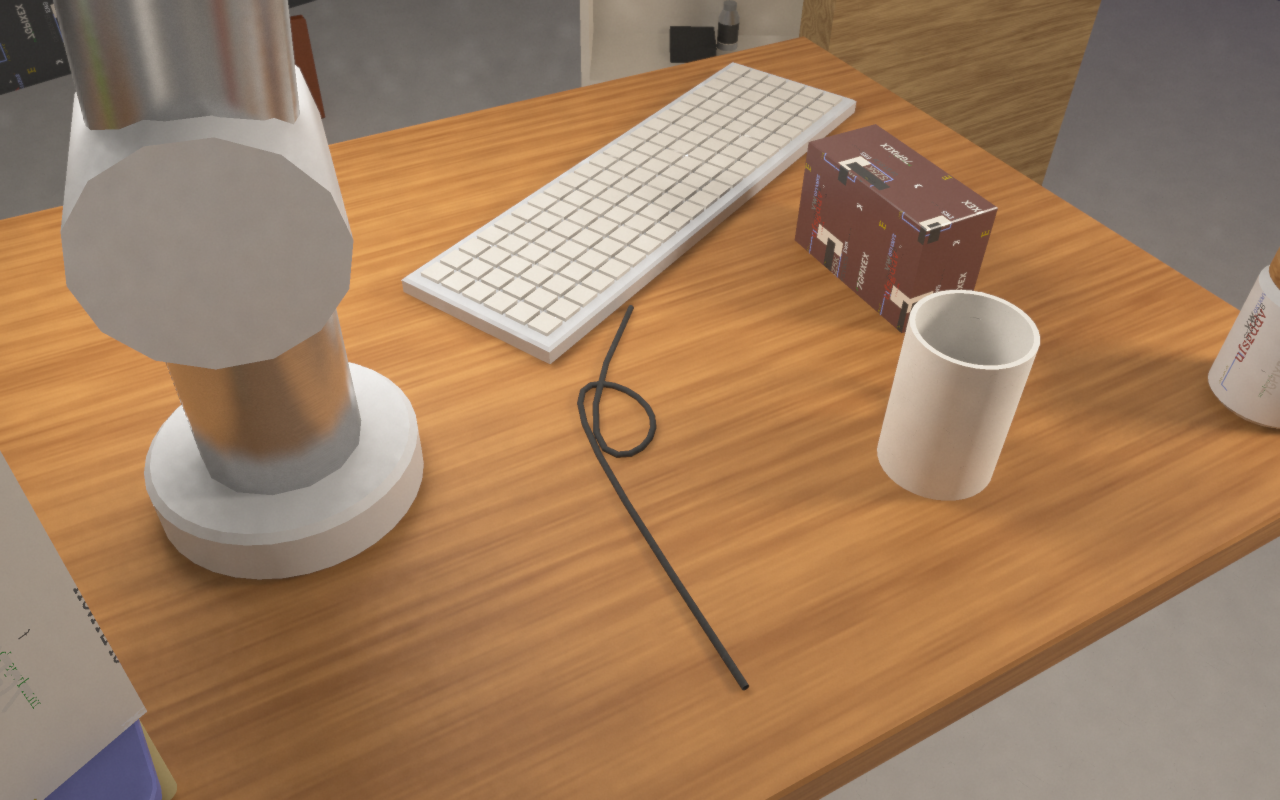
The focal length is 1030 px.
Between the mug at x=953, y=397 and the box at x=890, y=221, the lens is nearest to the mug.
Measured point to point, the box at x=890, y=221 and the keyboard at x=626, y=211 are 20 centimeters apart.
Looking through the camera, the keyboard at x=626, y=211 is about 77 centimeters away.
